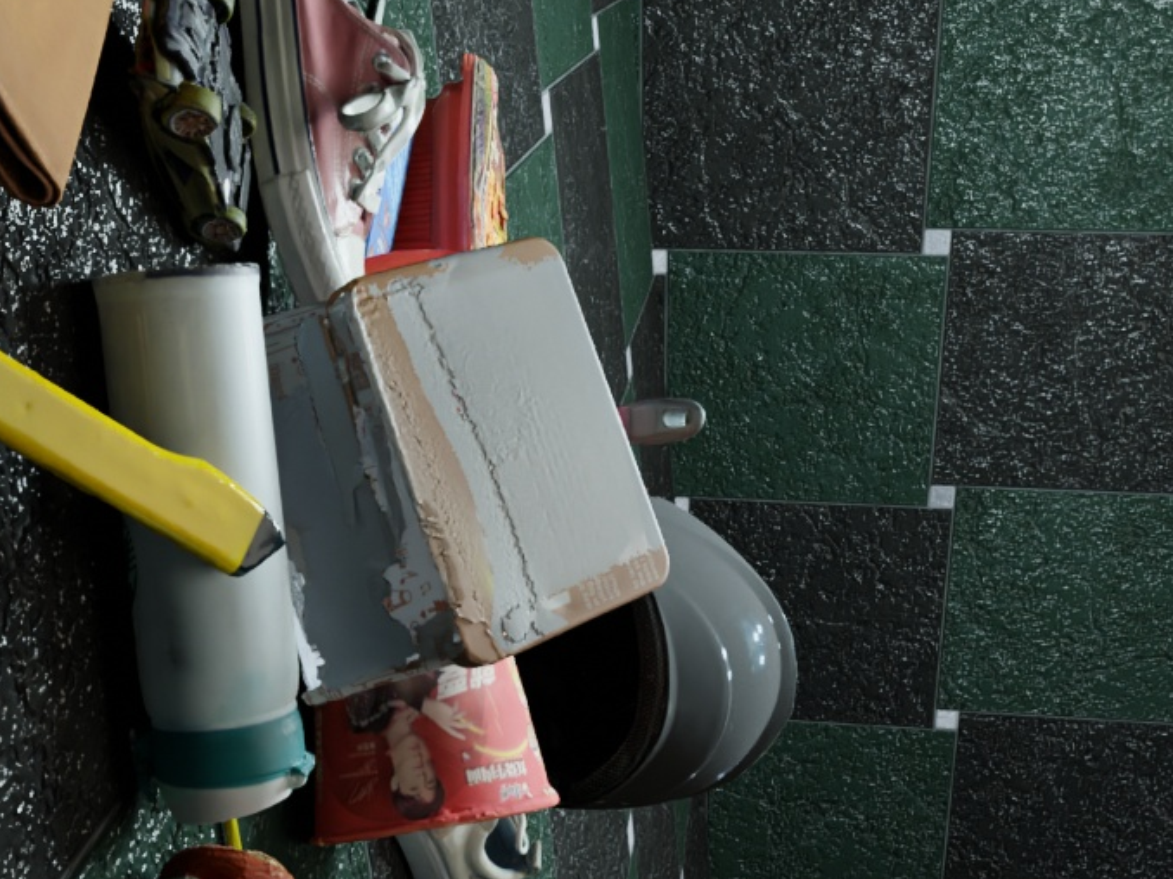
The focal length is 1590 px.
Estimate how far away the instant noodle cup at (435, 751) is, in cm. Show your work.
Opposite edges: (313, 774), (536, 738)
True size across the view ≈ 12.5 cm
Size in pixels = √((536 - 313)² + (774 - 738)²) = 226 px
Distance from the camera = focal length · true size / size in pixels = 1590 · 12.5 / 226 = 87.9 cm
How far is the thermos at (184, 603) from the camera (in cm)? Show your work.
Opposite edges: (173, 271), (233, 819)
True size across the view ≈ 22.6 cm
Size in pixels = √((233 - 173)² + (819 - 271)²) = 551 px
Distance from the camera = focal length · true size / size in pixels = 1590 · 22.6 / 551 = 65.2 cm
